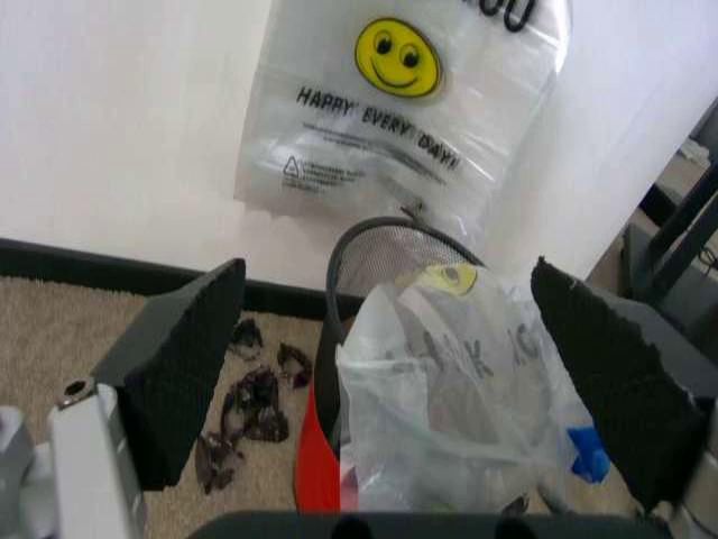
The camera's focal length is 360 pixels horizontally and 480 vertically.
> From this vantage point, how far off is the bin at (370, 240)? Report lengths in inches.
16.6in.
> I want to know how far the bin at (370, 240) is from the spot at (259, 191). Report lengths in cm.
Looks like 13.4cm.
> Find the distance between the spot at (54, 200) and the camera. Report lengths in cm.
Estimated at 47.0cm.
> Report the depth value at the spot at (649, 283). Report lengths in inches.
Roughly 40.5in from the viewpoint.
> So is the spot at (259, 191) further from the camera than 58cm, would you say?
no
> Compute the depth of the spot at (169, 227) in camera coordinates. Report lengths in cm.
Approximately 51.6cm.
